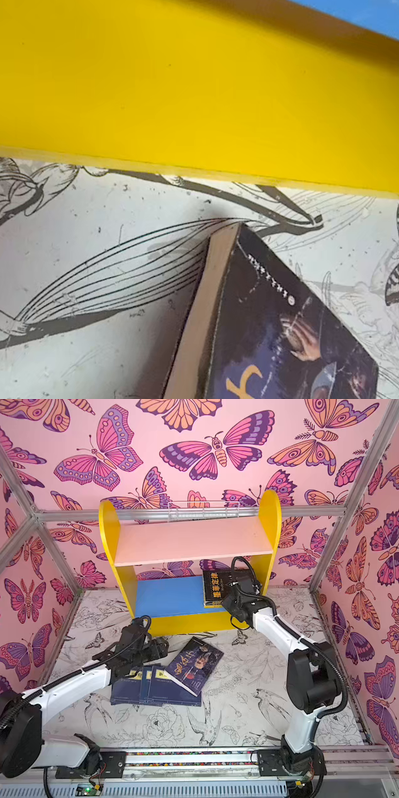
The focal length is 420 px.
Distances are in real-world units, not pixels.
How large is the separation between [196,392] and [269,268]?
95 millimetres

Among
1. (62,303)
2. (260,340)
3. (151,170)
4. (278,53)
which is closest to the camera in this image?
(62,303)

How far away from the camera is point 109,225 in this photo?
234mm

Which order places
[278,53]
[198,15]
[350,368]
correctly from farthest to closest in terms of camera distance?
[278,53], [198,15], [350,368]

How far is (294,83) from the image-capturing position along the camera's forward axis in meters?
0.35

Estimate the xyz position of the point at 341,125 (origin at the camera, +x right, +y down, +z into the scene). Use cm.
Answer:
(10.4, -5.1, 36.4)

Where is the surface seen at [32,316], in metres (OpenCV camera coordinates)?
(-0.083, 0.054, 0.193)

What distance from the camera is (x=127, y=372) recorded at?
21.4cm

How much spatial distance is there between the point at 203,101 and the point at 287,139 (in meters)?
0.07

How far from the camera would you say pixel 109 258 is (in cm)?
22.8

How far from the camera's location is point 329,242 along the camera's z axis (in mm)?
336

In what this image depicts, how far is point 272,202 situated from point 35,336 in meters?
0.19

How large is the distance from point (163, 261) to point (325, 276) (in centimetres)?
13.5

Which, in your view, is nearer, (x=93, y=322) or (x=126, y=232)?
(x=93, y=322)

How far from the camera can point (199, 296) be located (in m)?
0.23

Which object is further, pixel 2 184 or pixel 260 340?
pixel 260 340

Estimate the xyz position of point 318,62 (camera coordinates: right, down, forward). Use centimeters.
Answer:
(8.7, -9.8, 37.0)

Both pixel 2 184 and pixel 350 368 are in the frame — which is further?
pixel 350 368

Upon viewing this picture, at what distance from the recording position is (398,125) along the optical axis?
41.0 centimetres

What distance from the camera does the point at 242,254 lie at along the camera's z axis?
0.793 feet

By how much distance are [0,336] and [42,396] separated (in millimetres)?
34

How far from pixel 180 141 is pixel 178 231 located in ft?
0.17

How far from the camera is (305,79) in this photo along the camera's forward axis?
0.35m
